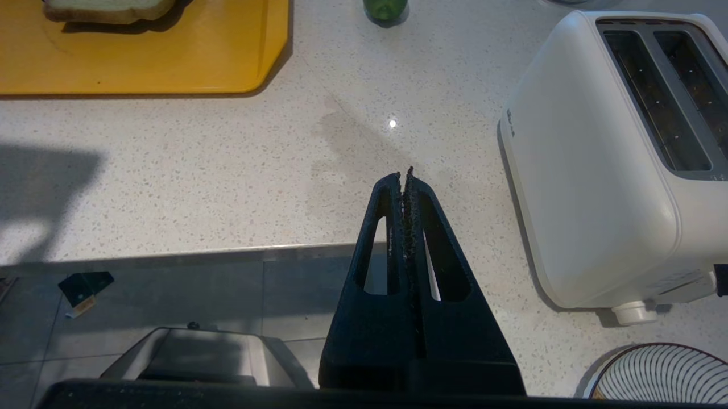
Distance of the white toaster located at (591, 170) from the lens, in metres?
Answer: About 0.266m.
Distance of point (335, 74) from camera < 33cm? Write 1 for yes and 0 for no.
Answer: 0
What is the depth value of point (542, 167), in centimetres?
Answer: About 32.2cm.
